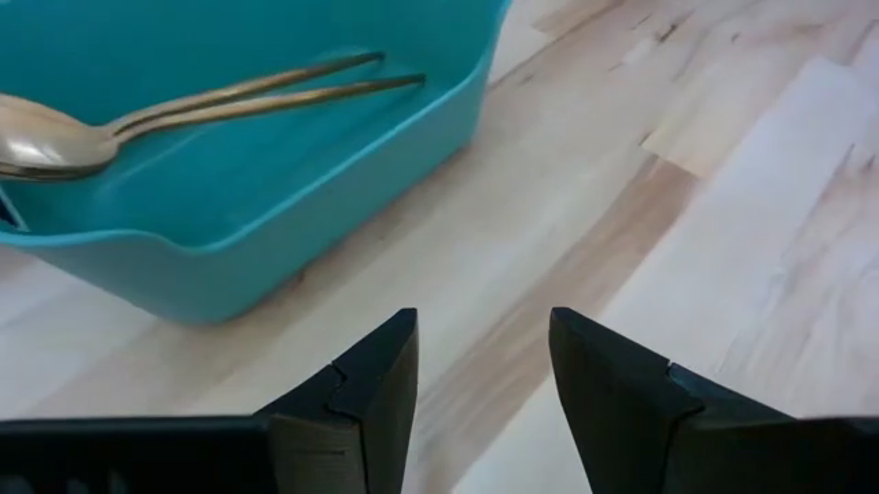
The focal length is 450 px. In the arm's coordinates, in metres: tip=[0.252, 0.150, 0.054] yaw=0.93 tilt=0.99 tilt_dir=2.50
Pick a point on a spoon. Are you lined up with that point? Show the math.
Spoon: pixel (56, 148)
Going straight down, the gripper lands at: (473, 408)
Error right in the image ~ -0.129 m
Error up in the image ~ 0.055 m
Image right, in the arm's axes = (cos(yaw), sin(yaw)) = (cos(0.93), sin(0.93)) = (0.598, 0.802)
Image up, in the arm's axes = (-sin(yaw), cos(yaw)) = (-0.802, 0.598)
Move = error right * image right + error up * image up = -0.129 * (0.598, 0.802) + 0.055 * (-0.802, 0.598) = (-0.121, -0.071) m
Goal = tip + move = (0.252, 0.150) + (-0.121, -0.071) = (0.131, 0.079) m
Distance to move = sqrt((-0.121)**2 + (-0.071)**2) = 0.140 m
Lined up (within 0.02 m)? 0.140 >= 0.02, so no
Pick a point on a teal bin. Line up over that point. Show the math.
Teal bin: pixel (224, 199)
Going straight down, the gripper lands at: (473, 408)
Error right in the image ~ -0.118 m
Error up in the image ~ 0.100 m
Image right, in the arm's axes = (cos(yaw), sin(yaw)) = (cos(0.93), sin(0.93)) = (0.598, 0.802)
Image up, in the arm's axes = (-sin(yaw), cos(yaw)) = (-0.802, 0.598)
Move = error right * image right + error up * image up = -0.118 * (0.598, 0.802) + 0.100 * (-0.802, 0.598) = (-0.151, -0.035) m
Goal = tip + move = (0.252, 0.150) + (-0.151, -0.035) = (0.101, 0.115) m
Distance to move = sqrt((-0.151)**2 + (-0.035)**2) = 0.155 m
Already lined up (within 0.02 m)? 0.155 >= 0.02, so no
